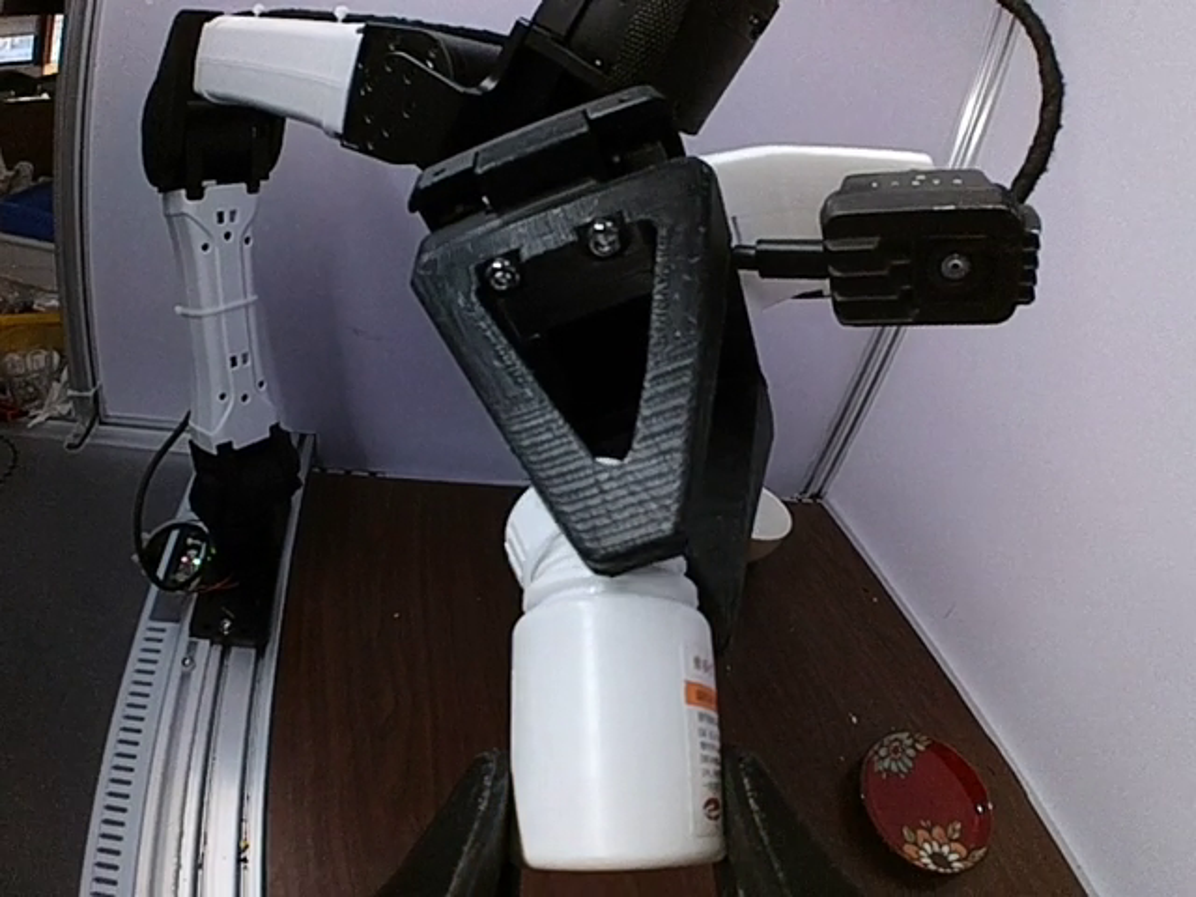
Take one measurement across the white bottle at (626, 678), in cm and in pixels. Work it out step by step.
Real size ≈ 3.0 cm
Endpoints: (512, 684), (712, 675)
Apparent size = sqrt((712 - 512)^2 + (684 - 675)^2) = 200 px
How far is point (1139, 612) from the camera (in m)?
0.455
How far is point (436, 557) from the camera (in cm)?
60.5
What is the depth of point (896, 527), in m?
0.797
